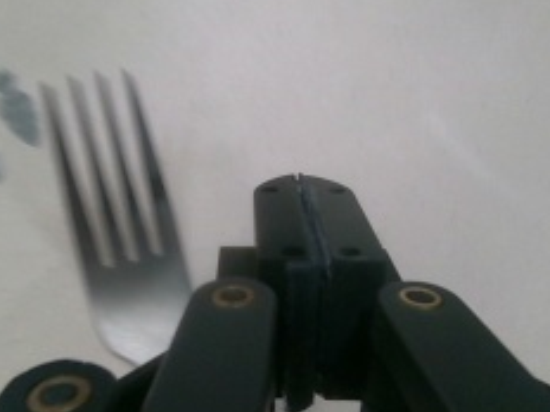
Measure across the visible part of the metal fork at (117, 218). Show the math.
Real span ~ 2.3 cm
Endpoints: (72, 229), (169, 206)
Apparent span = sqrt((169 - 72)**2 + (229 - 206)**2) = 100 px
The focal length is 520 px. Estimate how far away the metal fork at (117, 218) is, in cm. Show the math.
Distance = focal length * real span / apparent span = 520 * 2.3 / 100 = 12.0 cm
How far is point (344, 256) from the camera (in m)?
0.09
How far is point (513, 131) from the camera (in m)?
0.15
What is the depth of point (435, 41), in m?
0.15
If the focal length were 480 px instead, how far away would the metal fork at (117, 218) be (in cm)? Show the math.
Distance = focal length * real span / apparent span = 480 * 2.3 / 100 = 11.0 cm
